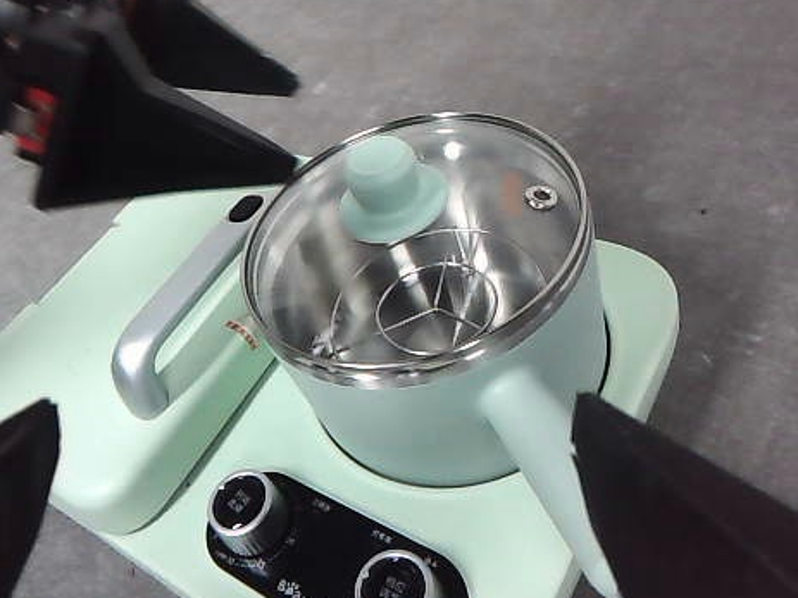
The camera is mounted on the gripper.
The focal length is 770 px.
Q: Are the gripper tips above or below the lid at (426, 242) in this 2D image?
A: In the 2D image, the gripper tips are below the lid at (426, 242).
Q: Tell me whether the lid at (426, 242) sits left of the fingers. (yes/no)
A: No
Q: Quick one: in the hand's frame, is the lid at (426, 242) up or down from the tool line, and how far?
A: You'd move 5.6 cm down.
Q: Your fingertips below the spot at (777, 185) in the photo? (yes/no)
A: Yes.
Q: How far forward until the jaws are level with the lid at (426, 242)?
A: It's 21.8 cm.
